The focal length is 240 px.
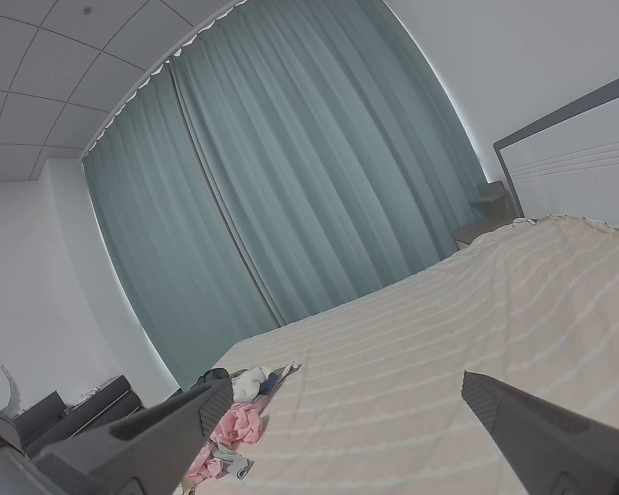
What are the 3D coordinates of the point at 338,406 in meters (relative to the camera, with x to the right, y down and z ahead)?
(0.065, 0.407, 0.555)

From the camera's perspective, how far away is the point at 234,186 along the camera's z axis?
5.807ft

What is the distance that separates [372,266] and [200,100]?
6.126 ft

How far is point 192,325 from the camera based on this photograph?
2092mm

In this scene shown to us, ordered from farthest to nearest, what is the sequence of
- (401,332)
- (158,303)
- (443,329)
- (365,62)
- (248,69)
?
(158,303) → (248,69) → (365,62) → (401,332) → (443,329)

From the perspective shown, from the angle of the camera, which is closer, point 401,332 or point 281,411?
point 281,411

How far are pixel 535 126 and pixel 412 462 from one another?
1139 millimetres

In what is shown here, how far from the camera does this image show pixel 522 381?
30.3cm

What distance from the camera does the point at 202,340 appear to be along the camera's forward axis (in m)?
2.10

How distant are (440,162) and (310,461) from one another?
5.448 feet

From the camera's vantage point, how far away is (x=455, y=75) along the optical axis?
3.488 ft

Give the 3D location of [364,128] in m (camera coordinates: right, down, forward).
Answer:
(0.341, -0.777, 1.475)

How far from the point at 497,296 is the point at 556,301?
201 millimetres

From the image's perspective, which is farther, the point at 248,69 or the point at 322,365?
the point at 248,69

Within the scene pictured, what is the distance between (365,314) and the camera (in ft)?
3.49

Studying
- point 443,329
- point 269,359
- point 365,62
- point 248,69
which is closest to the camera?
point 443,329

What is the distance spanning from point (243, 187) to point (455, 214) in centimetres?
149.3

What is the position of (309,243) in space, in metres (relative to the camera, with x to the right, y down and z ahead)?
(0.001, -0.027, 1.685)

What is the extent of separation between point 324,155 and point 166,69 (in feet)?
5.89

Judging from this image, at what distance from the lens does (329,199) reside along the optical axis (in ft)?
5.26

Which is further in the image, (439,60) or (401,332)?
(439,60)

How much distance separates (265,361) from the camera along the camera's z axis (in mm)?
1108

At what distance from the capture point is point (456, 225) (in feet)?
4.85
